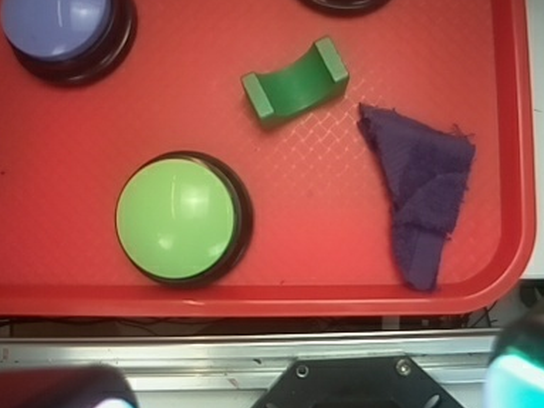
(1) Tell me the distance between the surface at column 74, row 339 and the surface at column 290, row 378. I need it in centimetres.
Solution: 14.2 centimetres
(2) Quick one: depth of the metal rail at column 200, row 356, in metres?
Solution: 0.288 metres
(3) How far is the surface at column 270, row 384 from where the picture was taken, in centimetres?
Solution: 28.3 centimetres
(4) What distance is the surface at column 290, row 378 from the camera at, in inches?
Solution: 10.5 inches
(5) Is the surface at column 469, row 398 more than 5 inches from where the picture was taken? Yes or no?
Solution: Yes
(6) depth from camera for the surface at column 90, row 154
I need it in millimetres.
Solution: 318 millimetres
